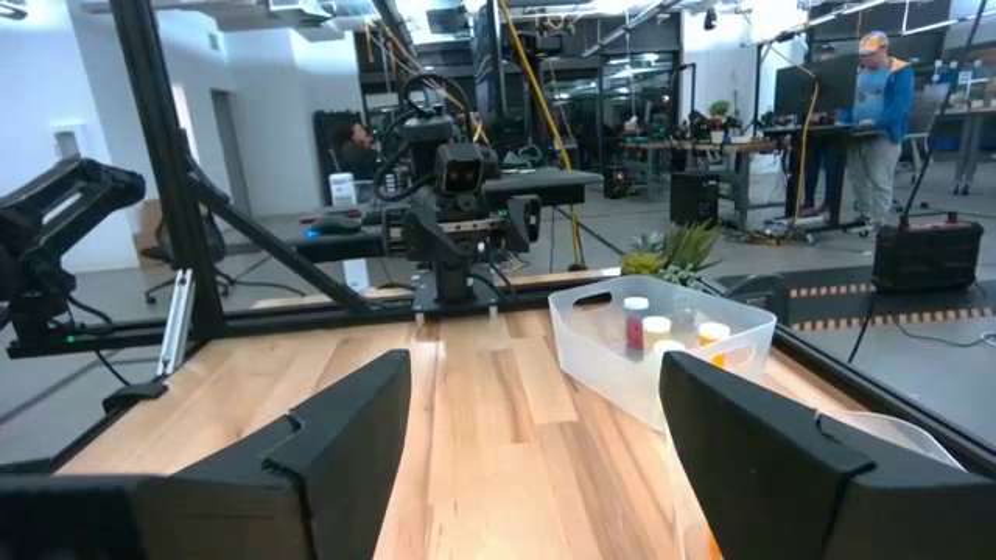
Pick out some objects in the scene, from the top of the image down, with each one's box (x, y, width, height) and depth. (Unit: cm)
- green potted plant: [710, 100, 21, 43], 466.8 cm
- wooden desk: [945, 104, 51, 92], 404.9 cm
- black speaker box: [669, 173, 50, 53], 477.0 cm
- black speaker box: [872, 218, 112, 76], 301.4 cm
- green potted plant: [621, 224, 100, 64], 67.9 cm
- clear plastic bin: [549, 275, 228, 157], 58.6 cm
- wooden desk: [61, 311, 796, 249], 41.5 cm

